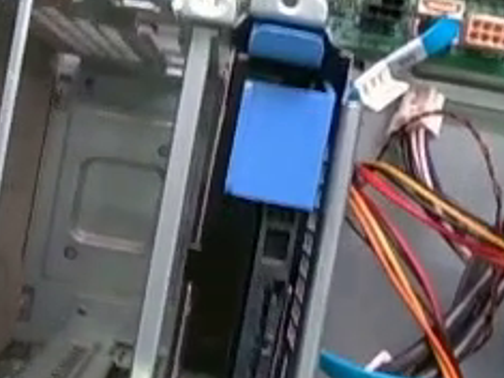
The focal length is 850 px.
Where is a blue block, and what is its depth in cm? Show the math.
Pixel: (275, 168)
Opposite edges: (270, 202), (291, 86)
Apparent size = √((291 − 270)² + (202 − 86)²) = 118 px
Real size ≈ 2.7 cm
Depth = focal length × real size ÷ apparent size = 850 × 2.7 ÷ 118 = 19.4 cm
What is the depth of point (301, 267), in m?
0.205
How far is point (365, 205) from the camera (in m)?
0.292
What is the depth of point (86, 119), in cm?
35.1
